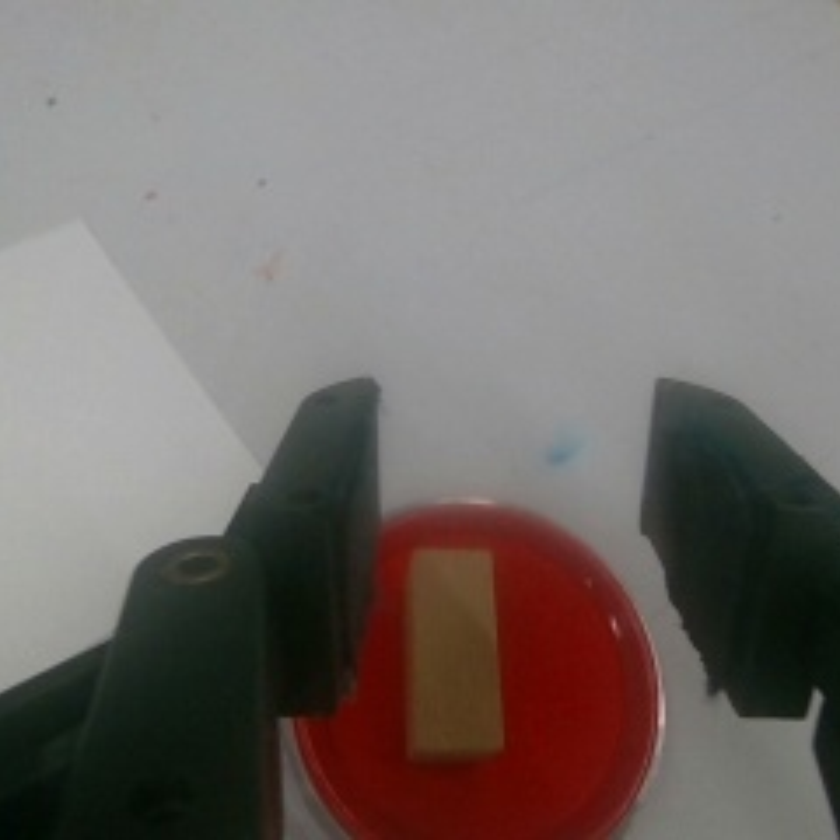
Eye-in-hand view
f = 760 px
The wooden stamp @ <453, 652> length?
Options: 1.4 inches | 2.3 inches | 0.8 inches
1.4 inches
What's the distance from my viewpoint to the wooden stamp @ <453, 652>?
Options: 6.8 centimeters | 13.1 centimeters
13.1 centimeters
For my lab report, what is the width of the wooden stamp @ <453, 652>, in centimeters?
1.6 centimeters.
